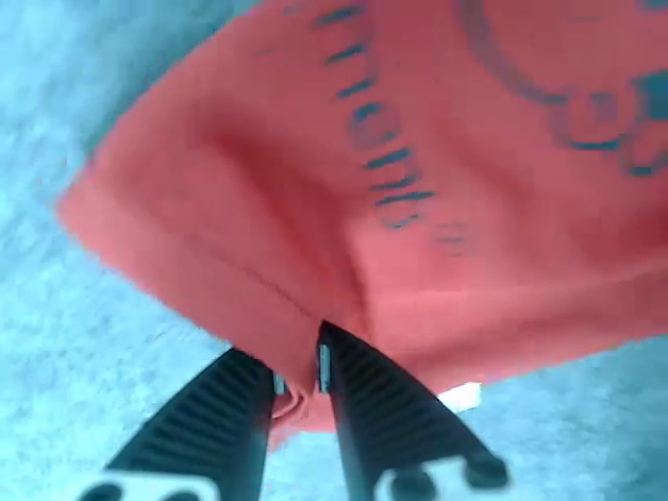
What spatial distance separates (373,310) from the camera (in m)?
0.153

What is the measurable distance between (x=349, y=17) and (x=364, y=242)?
0.061 metres

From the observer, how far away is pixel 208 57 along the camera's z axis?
0.377 ft

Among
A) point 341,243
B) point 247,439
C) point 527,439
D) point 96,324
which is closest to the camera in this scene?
point 247,439

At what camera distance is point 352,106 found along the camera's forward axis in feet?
0.399

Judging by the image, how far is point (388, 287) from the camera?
0.493ft

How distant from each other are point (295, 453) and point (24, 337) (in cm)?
11.2

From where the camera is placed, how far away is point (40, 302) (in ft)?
0.514

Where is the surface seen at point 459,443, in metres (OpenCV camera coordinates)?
(0.023, 0.034, 0.083)

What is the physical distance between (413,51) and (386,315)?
3.19 inches

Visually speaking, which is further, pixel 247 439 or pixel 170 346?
pixel 170 346

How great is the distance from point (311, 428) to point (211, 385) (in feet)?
0.321

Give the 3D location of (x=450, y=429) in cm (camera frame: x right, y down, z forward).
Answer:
(2.2, 3.3, 8.7)

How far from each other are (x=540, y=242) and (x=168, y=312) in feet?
0.404

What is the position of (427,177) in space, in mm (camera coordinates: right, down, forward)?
(27, -21, 132)

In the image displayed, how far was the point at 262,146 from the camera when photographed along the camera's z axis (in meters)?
0.124

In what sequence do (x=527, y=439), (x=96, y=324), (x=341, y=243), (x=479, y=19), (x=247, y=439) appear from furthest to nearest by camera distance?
(x=527, y=439) → (x=96, y=324) → (x=341, y=243) → (x=479, y=19) → (x=247, y=439)

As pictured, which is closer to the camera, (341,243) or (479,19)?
(479,19)

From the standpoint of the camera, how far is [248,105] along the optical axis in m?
0.119

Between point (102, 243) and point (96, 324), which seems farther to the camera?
point (96, 324)

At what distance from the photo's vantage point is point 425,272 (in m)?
0.148

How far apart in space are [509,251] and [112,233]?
0.113 meters

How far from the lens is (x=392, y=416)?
0.302 feet
